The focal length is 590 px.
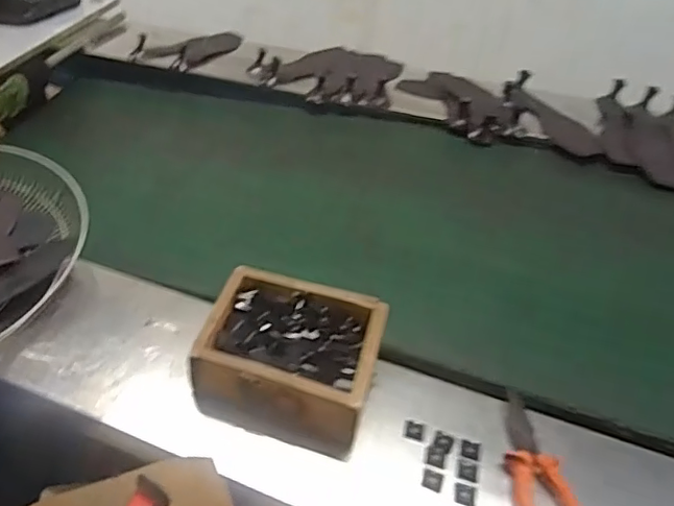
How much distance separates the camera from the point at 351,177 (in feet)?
3.581

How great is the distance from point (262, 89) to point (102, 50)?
406 millimetres

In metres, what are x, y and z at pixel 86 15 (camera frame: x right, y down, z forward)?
(-0.643, -0.610, 1.367)

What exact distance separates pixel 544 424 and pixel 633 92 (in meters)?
0.774

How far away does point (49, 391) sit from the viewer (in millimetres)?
612

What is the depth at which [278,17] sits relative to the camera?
6.416 feet

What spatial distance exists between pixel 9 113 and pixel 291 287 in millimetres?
772

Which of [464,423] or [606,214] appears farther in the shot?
[606,214]

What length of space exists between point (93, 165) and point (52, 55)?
1.385 ft

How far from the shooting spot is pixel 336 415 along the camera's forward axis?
595 mm

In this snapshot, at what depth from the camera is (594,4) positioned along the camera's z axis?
1.794 meters

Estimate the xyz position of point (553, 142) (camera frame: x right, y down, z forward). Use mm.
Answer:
(354, -193, 1082)

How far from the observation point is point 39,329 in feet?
2.210

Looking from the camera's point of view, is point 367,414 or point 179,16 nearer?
point 367,414

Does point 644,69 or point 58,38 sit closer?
point 58,38

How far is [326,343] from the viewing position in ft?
2.162

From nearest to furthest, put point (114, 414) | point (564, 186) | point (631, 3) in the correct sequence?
point (114, 414)
point (564, 186)
point (631, 3)

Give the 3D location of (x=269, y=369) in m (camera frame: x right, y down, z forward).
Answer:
(-0.073, 0.117, 0.596)

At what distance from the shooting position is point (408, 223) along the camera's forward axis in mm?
996

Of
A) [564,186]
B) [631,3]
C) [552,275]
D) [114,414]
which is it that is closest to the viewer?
[114,414]

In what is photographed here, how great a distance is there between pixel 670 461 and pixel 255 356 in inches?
16.06

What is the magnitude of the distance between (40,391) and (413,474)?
39.8 cm

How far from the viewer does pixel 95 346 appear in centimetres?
66.3
